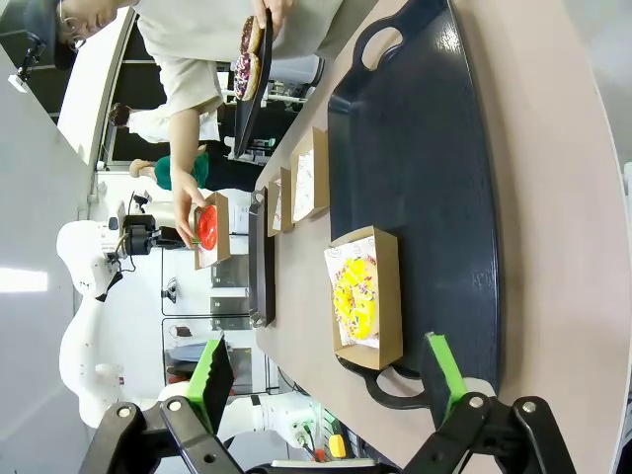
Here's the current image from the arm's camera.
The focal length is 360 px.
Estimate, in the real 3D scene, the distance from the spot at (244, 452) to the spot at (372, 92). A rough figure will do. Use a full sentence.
Measured point to point, the spot at (244, 452) and the spot at (372, 92) are 4.5 m apart.

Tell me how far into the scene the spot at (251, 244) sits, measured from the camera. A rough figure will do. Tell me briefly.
The camera depth at the spot at (251, 244) is 1.2 m.

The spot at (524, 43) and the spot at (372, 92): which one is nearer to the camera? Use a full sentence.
In this photo, of the spot at (524, 43) and the spot at (372, 92), the one closer to the camera is the spot at (524, 43).

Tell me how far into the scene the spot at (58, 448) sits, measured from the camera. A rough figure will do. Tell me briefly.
The depth of the spot at (58, 448) is 2.3 m.

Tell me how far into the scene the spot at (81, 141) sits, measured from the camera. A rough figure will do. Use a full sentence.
In camera coordinates, the spot at (81, 141) has a depth of 3.5 m.

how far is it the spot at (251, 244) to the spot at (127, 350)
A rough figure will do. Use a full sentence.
The distance separating the spot at (251, 244) and the spot at (127, 350) is roughly 3.7 m.

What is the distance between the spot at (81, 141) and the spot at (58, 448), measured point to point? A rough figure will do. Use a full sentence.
The direct distance between the spot at (81, 141) and the spot at (58, 448) works out to 3.3 m.

